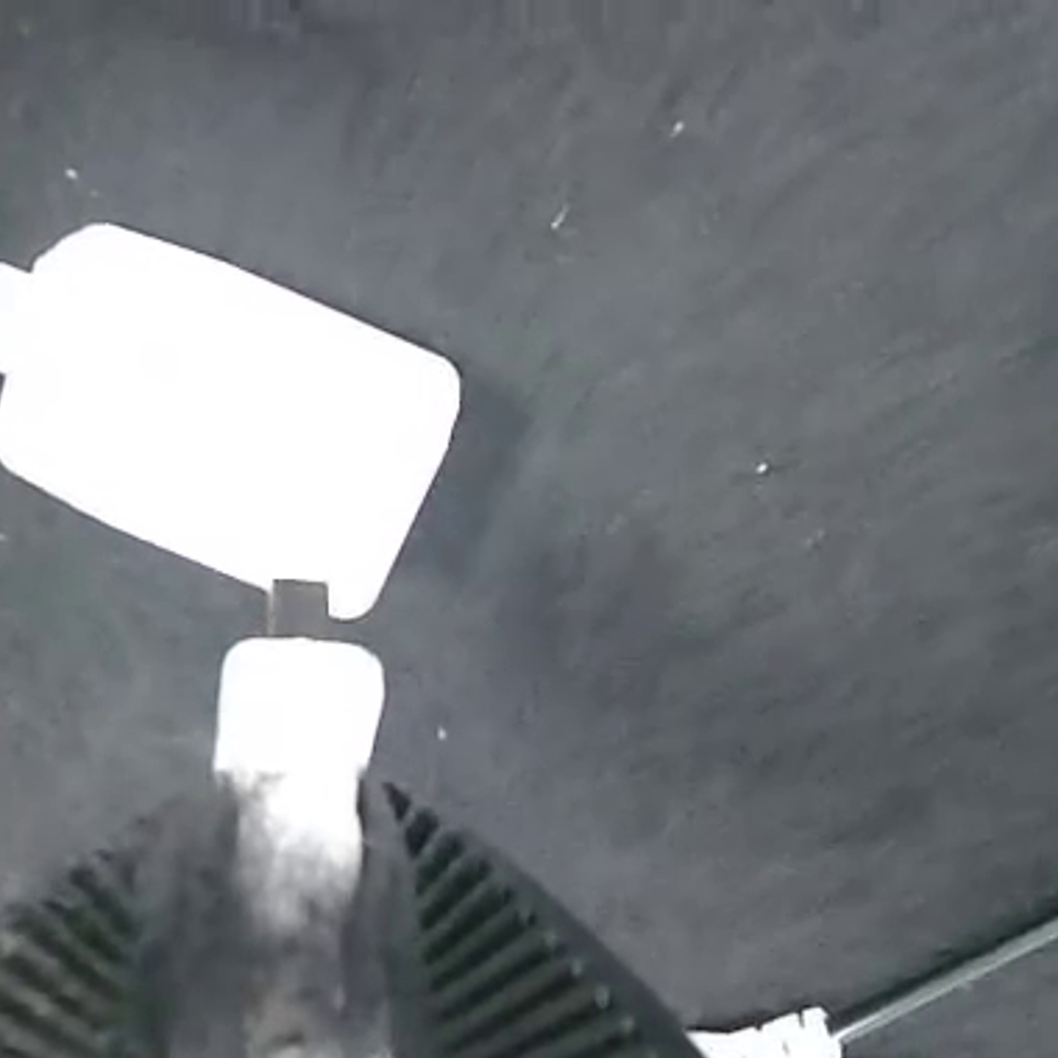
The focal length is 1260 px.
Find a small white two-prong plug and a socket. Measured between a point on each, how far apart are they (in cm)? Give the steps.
Small white two-prong plug: at (296, 730), depth ≈ 12.5 cm
Socket: at (221, 419), depth ≈ 14.1 cm
Offset in the image plane ≈ 3.5 cm
Depth offset = 14.1 − 12.5 = 1.6 cm
Straight-line distance = √(offset in the image plane² + depth offset²) = √(3.5² + 1.6²) = 3.8 cm
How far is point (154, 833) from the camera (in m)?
0.122
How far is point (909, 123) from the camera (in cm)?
13.3
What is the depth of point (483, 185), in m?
0.141
